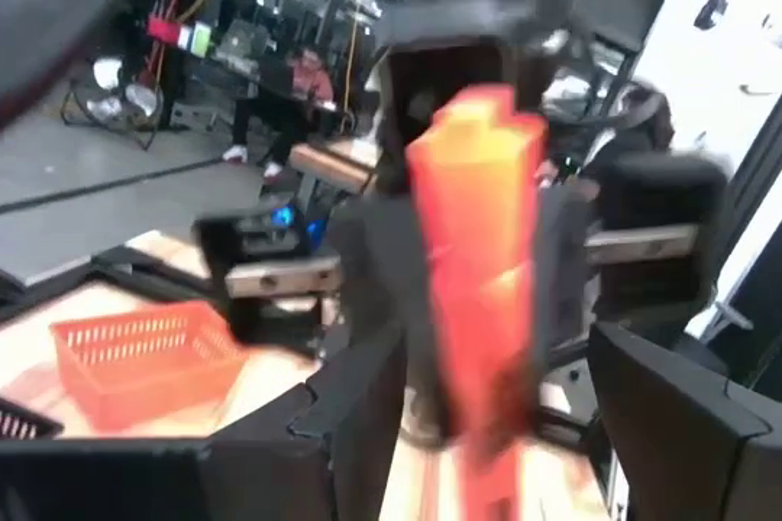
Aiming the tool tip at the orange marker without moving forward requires 0.3 inches left and 1.8 inches up.
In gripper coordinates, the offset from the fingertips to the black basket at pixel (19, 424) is 13.5 inches left, 7.0 inches down and 7.5 inches forward.
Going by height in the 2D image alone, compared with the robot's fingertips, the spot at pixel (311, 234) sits higher.
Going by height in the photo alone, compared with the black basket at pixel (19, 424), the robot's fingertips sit higher.
